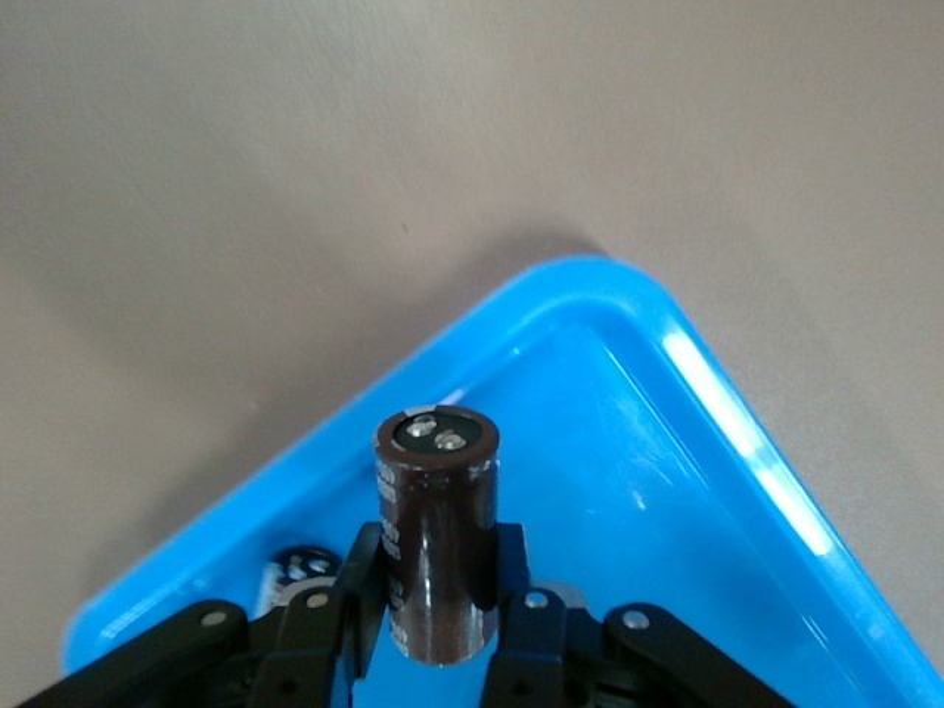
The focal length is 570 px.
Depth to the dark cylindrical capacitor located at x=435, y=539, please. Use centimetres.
13.2 cm.
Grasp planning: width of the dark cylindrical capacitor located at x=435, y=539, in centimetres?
2.8 cm.
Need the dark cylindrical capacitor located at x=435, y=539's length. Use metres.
0.066 m.
